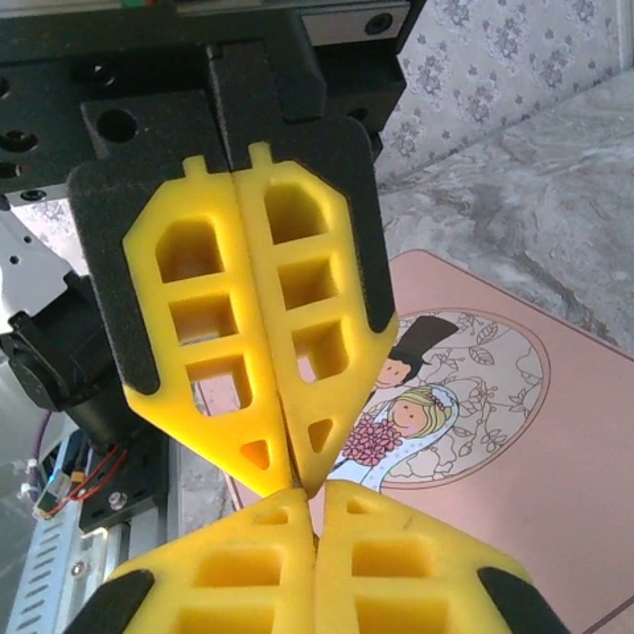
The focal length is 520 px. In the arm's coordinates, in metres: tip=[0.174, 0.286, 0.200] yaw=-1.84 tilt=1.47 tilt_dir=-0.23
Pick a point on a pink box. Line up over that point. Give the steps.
Pink box: pixel (597, 462)
Going straight down, the gripper lands at: (315, 512)
Offset right in the picture ~ 0.074 m
Offset up in the picture ~ 0.068 m
Picture right, in the arm's axes = (cos(yaw), sin(yaw)) = (cos(-1.84), sin(-1.84)) = (-0.266, -0.964)
Picture up, in the arm's axes = (-sin(yaw), cos(yaw)) = (0.964, -0.266)
Move = offset right * picture right + offset up * picture up = 0.074 * (-0.266, -0.964) + 0.068 * (0.964, -0.266) = (0.046, -0.089) m
Goal = tip + move = (0.174, 0.286) + (0.046, -0.089) = (0.220, 0.197) m
Length of the move = sqrt(0.046**2 + (-0.089)**2) = 0.100 m
Lined up to begin with (within 0.02 m)? 0.100 >= 0.02, so no
